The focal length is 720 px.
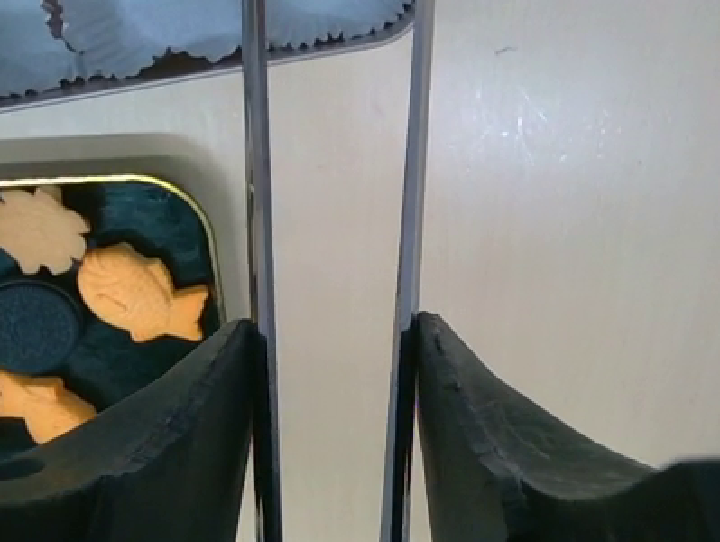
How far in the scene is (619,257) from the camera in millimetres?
343

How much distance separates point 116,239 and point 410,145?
0.443 ft

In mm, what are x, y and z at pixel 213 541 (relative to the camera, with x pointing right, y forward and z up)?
(-20, 101, -37)

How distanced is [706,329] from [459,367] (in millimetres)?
307

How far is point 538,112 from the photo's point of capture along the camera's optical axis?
0.992 feet

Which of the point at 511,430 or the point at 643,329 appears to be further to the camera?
the point at 643,329

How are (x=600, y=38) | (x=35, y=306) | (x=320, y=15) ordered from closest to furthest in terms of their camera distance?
(x=320, y=15) < (x=600, y=38) < (x=35, y=306)

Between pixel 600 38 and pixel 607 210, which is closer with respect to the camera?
pixel 600 38

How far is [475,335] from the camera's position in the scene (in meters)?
0.361

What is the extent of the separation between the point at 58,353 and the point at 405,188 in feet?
0.569

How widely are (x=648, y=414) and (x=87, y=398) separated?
0.981ft

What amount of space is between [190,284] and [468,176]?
0.135 m

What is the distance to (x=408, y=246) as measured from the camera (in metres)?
0.325

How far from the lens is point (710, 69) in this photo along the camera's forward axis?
297mm

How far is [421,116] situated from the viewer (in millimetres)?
294

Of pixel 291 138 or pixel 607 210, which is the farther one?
pixel 607 210

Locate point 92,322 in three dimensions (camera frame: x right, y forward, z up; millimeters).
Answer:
(-126, 337, -24)

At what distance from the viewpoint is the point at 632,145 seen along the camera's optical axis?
313 mm

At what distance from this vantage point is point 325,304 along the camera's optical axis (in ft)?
1.133

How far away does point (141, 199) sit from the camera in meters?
0.307

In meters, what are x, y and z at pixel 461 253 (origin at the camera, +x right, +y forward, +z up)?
(0.047, 0.336, 0.008)

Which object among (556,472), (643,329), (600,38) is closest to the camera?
(556,472)

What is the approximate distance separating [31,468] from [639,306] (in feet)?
1.092
